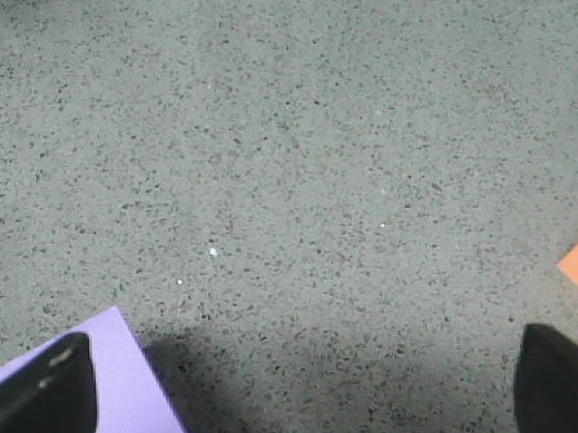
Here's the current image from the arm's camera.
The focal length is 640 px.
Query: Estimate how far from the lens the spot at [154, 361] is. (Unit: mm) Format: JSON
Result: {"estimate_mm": 279}
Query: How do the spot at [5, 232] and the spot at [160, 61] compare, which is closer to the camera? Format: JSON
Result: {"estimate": "spot at [5, 232]"}
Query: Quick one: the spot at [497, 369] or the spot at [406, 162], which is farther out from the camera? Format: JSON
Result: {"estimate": "spot at [406, 162]"}
